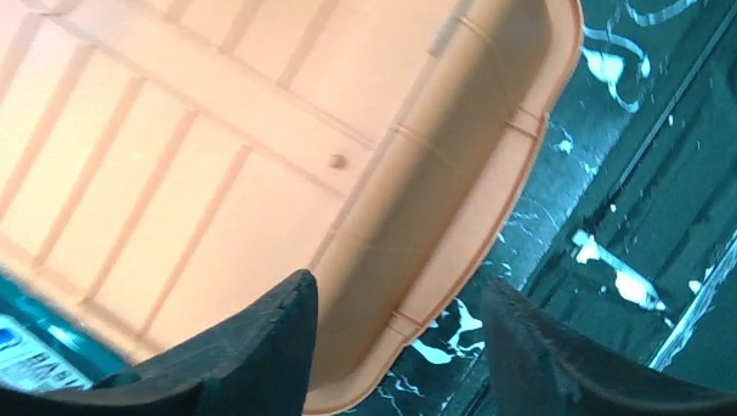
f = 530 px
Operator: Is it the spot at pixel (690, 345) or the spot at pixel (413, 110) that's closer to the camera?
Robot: spot at pixel (413, 110)
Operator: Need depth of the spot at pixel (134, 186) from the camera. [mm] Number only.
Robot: 206
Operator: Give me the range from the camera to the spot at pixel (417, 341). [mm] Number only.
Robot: 287
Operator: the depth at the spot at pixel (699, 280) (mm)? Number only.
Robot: 258
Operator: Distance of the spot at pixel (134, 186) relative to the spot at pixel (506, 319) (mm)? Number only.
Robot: 154
